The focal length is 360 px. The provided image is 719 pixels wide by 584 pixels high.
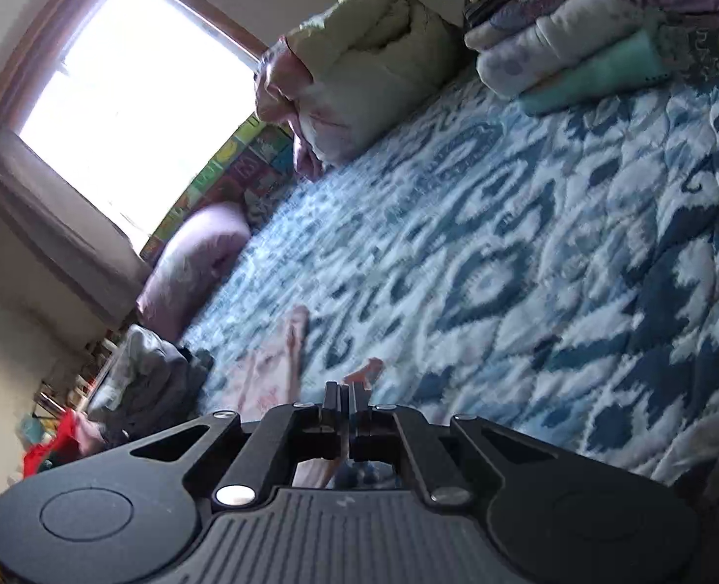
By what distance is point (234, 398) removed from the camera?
0.46 metres

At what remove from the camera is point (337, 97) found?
0.83 m

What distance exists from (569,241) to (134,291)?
6.893 ft

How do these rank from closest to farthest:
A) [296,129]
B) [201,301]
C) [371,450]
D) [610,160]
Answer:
1. [371,450]
2. [610,160]
3. [296,129]
4. [201,301]

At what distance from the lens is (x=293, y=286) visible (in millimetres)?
592

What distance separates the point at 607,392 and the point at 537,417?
0.126 feet

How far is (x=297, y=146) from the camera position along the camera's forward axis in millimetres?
1186

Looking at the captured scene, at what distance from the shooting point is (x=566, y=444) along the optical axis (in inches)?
5.48

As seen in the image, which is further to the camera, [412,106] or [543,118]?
[412,106]

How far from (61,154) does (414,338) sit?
2.32 m

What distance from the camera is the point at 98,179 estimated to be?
1.62m

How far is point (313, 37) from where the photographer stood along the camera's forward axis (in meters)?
0.70

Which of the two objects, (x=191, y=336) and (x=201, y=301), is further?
(x=201, y=301)

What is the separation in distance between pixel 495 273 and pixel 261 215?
5.482 feet

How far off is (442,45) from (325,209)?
51.8cm

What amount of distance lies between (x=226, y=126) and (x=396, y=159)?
1456mm

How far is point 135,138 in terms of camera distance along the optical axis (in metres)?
1.61

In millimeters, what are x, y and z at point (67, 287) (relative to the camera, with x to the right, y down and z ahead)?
(-1743, -44, 1683)

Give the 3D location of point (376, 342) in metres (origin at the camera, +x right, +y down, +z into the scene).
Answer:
(0.015, 0.043, 0.313)

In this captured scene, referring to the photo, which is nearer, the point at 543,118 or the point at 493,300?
the point at 493,300

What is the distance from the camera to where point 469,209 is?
33.9 cm

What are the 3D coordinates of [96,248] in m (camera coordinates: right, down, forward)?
(-1.459, -0.258, 1.650)

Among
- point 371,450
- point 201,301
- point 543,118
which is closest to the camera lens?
point 371,450
